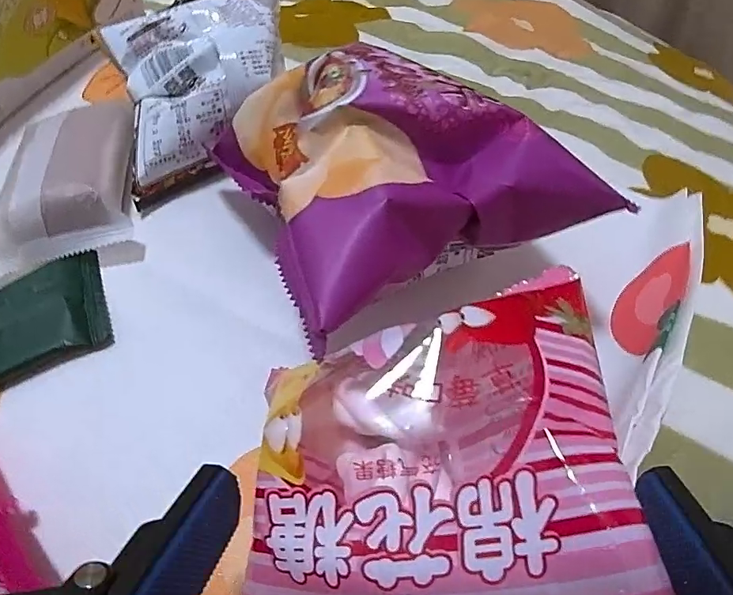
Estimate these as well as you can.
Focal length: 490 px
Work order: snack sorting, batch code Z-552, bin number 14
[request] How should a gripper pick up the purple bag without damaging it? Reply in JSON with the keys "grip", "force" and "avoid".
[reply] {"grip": "pinch a sealed edge or corner", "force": "light", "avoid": "squeezing the puffed middle"}
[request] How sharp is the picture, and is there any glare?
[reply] The picture is a little soft, and there is bright glare on the shiny packaging at the front.
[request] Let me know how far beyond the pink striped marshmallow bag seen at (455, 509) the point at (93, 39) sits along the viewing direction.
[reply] 0.208 m
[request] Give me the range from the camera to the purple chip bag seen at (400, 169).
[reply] 0.132 m
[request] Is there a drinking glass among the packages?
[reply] No, there isn't.
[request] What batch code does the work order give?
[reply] The work order gives the batch code Z-552.
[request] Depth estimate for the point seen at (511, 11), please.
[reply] 0.780 m
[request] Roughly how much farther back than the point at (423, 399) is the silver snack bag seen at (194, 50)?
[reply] 0.106 m
